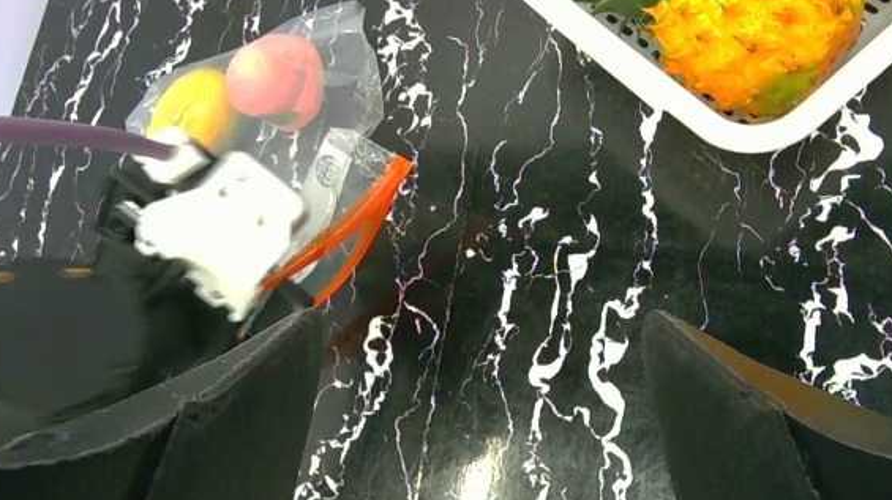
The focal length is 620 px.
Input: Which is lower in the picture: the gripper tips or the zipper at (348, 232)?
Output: the gripper tips
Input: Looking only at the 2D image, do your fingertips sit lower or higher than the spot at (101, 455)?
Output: higher
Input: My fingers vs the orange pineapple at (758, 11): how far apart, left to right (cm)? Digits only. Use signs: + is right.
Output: +14.0
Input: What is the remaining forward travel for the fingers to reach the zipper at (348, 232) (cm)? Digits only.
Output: 18.5
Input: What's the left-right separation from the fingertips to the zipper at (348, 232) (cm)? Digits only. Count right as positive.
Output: -8.8
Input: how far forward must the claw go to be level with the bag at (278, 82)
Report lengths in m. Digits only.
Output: 0.327
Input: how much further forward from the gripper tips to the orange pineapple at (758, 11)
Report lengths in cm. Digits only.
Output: 20.9
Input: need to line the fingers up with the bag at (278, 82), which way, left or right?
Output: left
